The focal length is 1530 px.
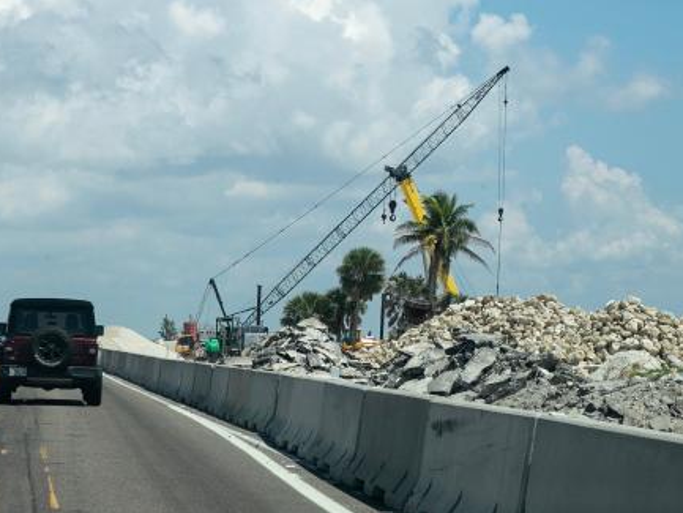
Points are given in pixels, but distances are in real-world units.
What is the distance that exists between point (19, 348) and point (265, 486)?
15461mm

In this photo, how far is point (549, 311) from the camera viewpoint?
6769 centimetres

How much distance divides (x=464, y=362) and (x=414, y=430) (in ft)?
79.6

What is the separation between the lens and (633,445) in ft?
28.5

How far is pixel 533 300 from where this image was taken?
7015 centimetres

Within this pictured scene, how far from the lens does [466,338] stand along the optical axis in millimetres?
41482

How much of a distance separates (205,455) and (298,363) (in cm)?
4141

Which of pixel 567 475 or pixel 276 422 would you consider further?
pixel 276 422

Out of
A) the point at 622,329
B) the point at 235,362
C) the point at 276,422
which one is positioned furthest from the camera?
the point at 235,362

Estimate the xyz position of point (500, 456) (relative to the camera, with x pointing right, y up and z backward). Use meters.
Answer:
(1.15, -1.45, -11.22)

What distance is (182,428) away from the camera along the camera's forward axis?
82.2 feet

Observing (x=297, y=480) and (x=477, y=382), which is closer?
(x=297, y=480)

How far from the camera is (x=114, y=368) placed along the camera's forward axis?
6208cm

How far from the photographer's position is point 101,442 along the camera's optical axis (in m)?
20.7

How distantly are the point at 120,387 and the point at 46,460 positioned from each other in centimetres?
2745

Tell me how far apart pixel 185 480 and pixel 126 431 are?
25.1ft

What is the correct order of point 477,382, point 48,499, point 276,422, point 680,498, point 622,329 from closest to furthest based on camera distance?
1. point 680,498
2. point 48,499
3. point 276,422
4. point 477,382
5. point 622,329

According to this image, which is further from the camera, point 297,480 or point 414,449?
point 297,480

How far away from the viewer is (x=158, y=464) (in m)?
17.6

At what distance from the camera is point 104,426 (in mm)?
24272

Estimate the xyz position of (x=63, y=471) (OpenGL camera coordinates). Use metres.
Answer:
(-2.97, -2.30, -16.38)

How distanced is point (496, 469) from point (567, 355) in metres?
45.0

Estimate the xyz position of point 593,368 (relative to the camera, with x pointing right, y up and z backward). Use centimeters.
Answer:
(826, -366, -5089)
